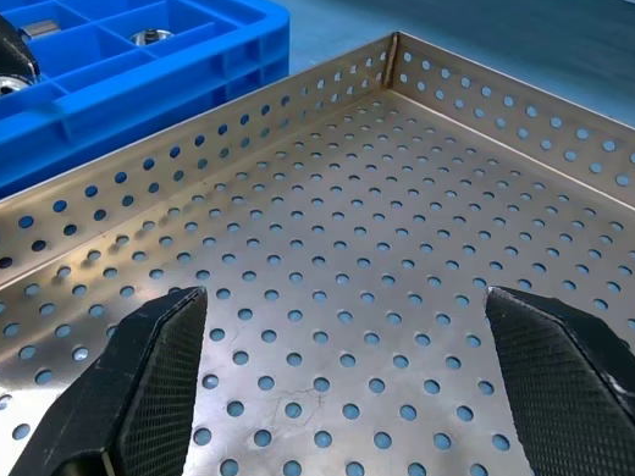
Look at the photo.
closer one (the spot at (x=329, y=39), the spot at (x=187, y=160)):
the spot at (x=187, y=160)
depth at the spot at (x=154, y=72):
24.0 cm
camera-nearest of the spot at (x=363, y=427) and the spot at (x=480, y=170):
the spot at (x=363, y=427)
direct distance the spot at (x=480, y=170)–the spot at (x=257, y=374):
17.9 cm
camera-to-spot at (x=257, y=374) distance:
18.1 cm
